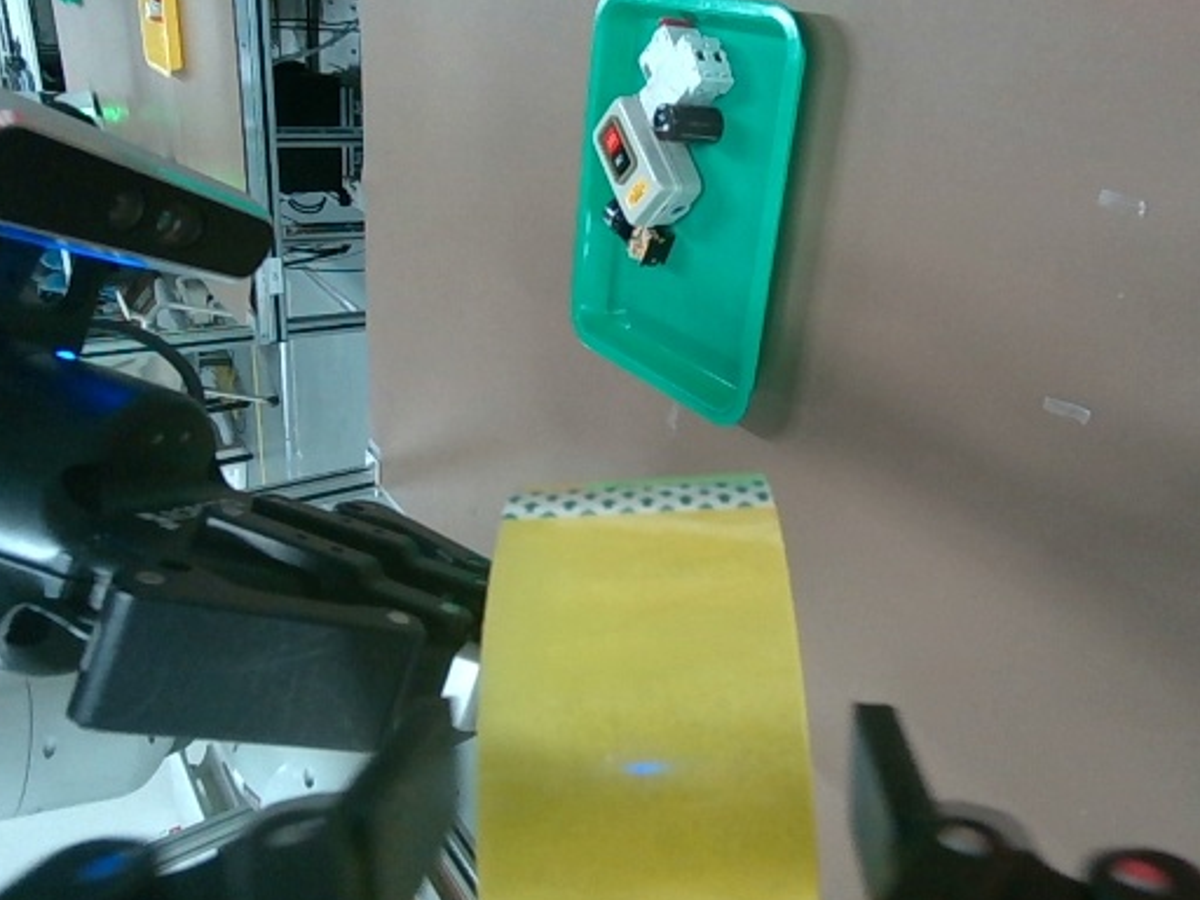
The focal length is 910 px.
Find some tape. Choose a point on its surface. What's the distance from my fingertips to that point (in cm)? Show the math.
Where the fingertips would meet: pixel (658, 741), depth ≈ 16.4 cm
Tape: pixel (643, 643), depth ≈ 14.7 cm
Forward = object depth - fingertip depth = 14.7 - 16.4 = -1.7 cm
Right of the fingertips ≈ -0.1 cm
Down from the fingertips ≈ -2.2 cm
Distance = √(forward² + right² + down²) = √((-1.7)² + (-0.1)² + (-2.2)²) = 2.8 cm
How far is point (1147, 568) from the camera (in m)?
0.538
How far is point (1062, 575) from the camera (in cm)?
58.3
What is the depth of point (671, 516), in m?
0.169
